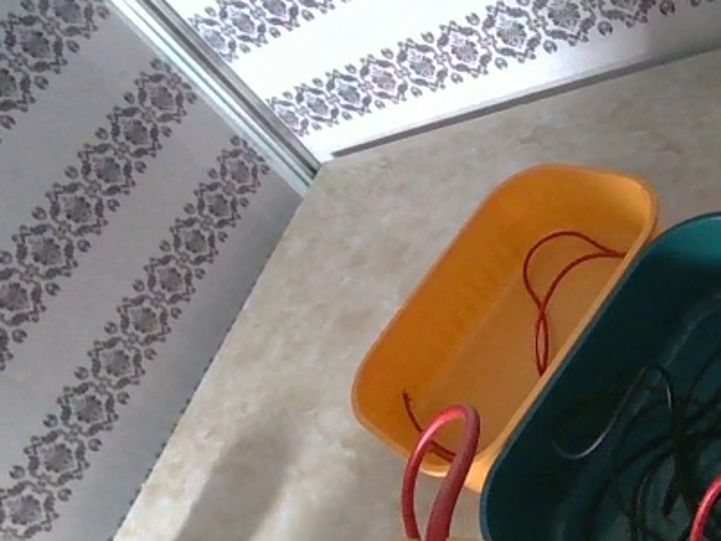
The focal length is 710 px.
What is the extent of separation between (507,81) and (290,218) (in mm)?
385

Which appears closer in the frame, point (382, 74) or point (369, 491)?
point (369, 491)

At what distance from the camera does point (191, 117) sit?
92.6cm

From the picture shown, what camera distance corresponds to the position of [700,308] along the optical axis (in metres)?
0.44

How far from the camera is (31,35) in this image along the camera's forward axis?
80.2 cm

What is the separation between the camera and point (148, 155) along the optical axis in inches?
34.73

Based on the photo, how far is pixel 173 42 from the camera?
35.12 inches

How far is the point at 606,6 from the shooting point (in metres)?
0.63

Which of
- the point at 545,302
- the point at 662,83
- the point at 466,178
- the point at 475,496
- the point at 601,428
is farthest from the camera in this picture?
the point at 466,178

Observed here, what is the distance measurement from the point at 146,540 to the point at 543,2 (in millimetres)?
640

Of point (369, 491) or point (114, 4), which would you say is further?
point (114, 4)

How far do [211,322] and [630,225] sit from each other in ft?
1.88

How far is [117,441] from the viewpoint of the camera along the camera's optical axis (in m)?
0.82

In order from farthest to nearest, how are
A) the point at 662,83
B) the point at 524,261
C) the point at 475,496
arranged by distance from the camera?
1. the point at 662,83
2. the point at 524,261
3. the point at 475,496

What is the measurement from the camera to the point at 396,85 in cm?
82.9

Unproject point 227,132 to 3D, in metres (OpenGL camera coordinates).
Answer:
(-0.173, 0.181, -0.960)

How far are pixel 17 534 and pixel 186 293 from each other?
32.0 cm

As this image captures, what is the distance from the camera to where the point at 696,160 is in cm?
52.9

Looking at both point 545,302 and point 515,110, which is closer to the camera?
point 545,302

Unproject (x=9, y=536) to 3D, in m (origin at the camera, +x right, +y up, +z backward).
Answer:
(-0.359, -0.274, -0.738)

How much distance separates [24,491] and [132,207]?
33.3cm

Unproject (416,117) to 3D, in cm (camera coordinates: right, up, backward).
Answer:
(6.8, 18.2, -85.6)

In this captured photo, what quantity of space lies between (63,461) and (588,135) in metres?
0.64
